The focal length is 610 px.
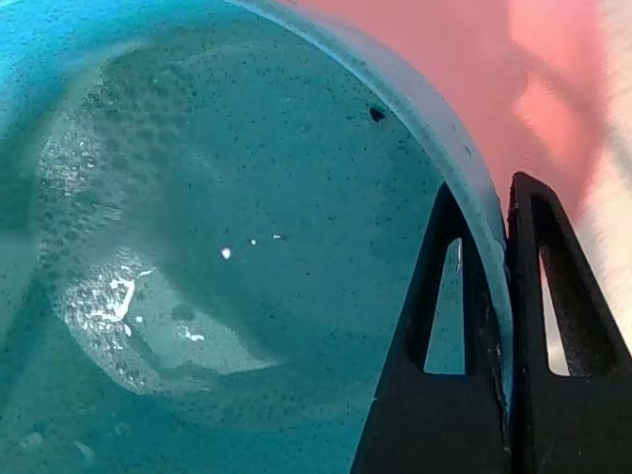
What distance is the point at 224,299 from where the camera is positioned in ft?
0.61

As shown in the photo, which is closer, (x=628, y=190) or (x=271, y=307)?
(x=271, y=307)

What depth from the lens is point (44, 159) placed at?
0.18 metres

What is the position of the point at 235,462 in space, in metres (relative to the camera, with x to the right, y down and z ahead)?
(-0.021, 0.063, 0.179)

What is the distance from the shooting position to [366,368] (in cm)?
17.5

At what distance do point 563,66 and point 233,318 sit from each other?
0.15 meters

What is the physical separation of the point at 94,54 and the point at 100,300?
6.9 cm

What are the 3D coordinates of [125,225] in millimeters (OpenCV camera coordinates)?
(-52, -3, 185)

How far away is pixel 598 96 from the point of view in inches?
8.92

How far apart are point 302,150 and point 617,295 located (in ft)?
0.52

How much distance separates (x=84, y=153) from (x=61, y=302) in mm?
43

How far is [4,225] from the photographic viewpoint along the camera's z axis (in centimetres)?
18.0

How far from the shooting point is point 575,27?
222mm

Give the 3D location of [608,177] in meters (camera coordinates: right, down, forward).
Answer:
(0.118, -0.024, 0.232)

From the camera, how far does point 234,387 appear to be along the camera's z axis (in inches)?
7.32

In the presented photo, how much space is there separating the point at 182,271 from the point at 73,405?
0.05 metres

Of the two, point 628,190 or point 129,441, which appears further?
point 628,190

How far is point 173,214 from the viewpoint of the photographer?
184 millimetres

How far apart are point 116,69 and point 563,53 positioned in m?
0.15

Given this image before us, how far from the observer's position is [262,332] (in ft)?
0.60
